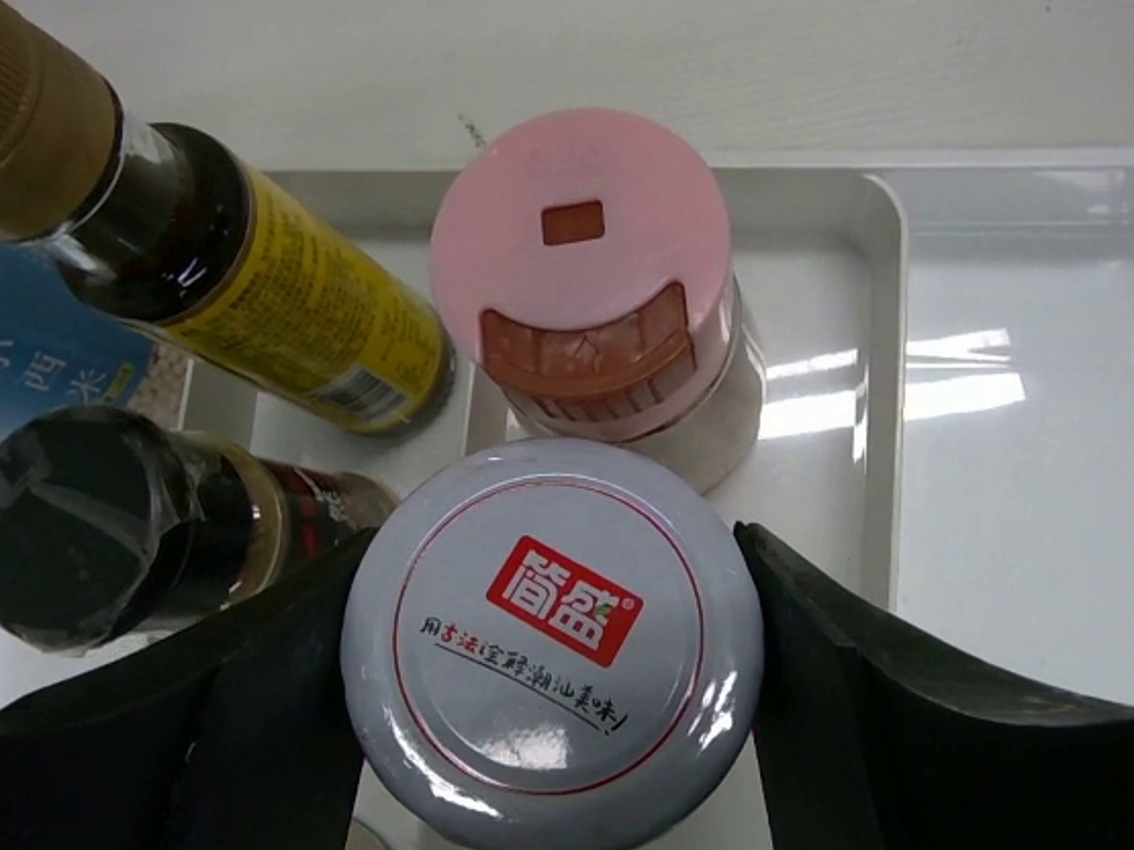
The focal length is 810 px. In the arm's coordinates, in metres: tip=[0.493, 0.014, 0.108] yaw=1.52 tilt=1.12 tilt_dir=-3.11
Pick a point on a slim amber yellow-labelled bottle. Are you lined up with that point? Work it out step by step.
Slim amber yellow-labelled bottle: pixel (176, 240)
Spot straight below the gripper: (564, 543)
Gap right in the image ≈ -0.054 m
Gap up in the image ≈ 0.045 m
Image right, in the arm's axes = (cos(yaw), sin(yaw)) = (cos(1.52), sin(1.52)) = (0.051, 0.999)
Image up, in the arm's axes = (-sin(yaw), cos(yaw)) = (-0.999, 0.051)
Move = gap right × image right + gap up × image up = -0.054 × (0.051, 0.999) + 0.045 × (-0.999, 0.051) = (-0.048, -0.052) m
Goal = tip + move = (0.493, 0.014) + (-0.048, -0.052) = (0.445, -0.038) m
Distance to move = √((-0.048)² + (-0.052)²) = 0.071 m
Lined up (within 0.02 m)? 0.071 ≥ 0.02, so no
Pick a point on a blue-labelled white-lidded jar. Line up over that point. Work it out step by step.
Blue-labelled white-lidded jar: pixel (554, 622)
Spot straight below the gripper: (564, 543)
Gap right in the image ≈ 0.008 m
Gap up in the image ≈ -0.015 m
Image right, in the arm's axes = (cos(yaw), sin(yaw)) = (cos(1.52), sin(1.52)) = (0.051, 0.999)
Image up, in the arm's axes = (-sin(yaw), cos(yaw)) = (-0.999, 0.051)
Move = gap right × image right + gap up × image up = 0.008 × (0.051, 0.999) + (-0.015) × (-0.999, 0.051) = (0.015, 0.007) m
Goal = tip + move = (0.493, 0.014) + (0.015, 0.007) = (0.508, 0.021) m
Distance to move = √(0.015² + 0.007²) = 0.017 m
Lined up already (within 0.02 m)? 0.017 < 0.02, so yes
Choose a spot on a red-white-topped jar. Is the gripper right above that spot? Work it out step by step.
Red-white-topped jar: pixel (581, 248)
Spot straight below the gripper: (564, 543)
Gap right in the image ≈ 0.011 m
Gap up in the image ≈ 0.040 m
Image right, in the arm's axes = (cos(yaw), sin(yaw)) = (cos(1.52), sin(1.52)) = (0.051, 0.999)
Image up, in the arm's axes = (-sin(yaw), cos(yaw)) = (-0.999, 0.051)
Move = gap right × image right + gap up × image up = 0.011 × (0.051, 0.999) + 0.040 × (-0.999, 0.051) = (-0.039, 0.013) m
Goal = tip + move = (0.493, 0.014) + (-0.039, 0.013) = (0.454, 0.027) m
Distance to move = √((-0.039)² + 0.013²) = 0.041 m
Lined up (within 0.02 m)? 0.041 ≥ 0.02, so no
